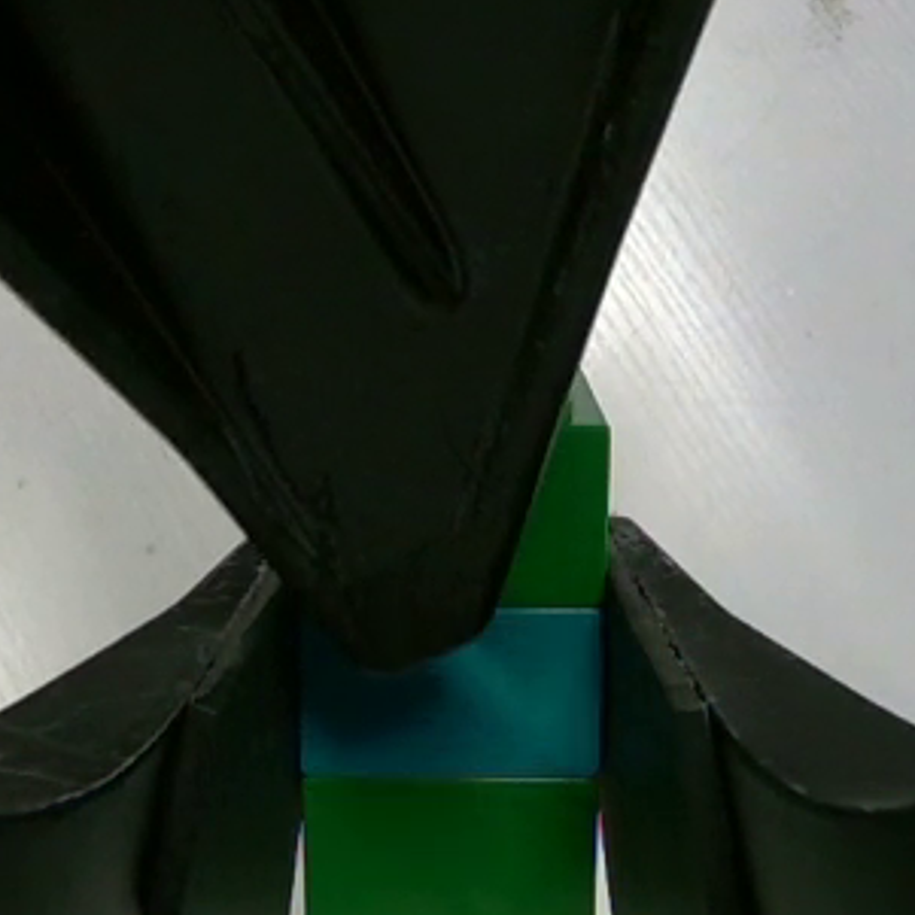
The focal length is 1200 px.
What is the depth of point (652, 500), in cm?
31.5
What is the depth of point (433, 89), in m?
0.078
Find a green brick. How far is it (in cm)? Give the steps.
Pixel: (402, 855)
Edge pixels: (304, 855), (593, 859)
Span in the image = √((593 - 304)² + (859 - 855)²) = 289 px
Physical span ≈ 3.1 cm
Depth = focal length × physical span / span in the image = 1200 × 3.1 / 289 = 12.9 cm
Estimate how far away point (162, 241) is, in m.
0.083
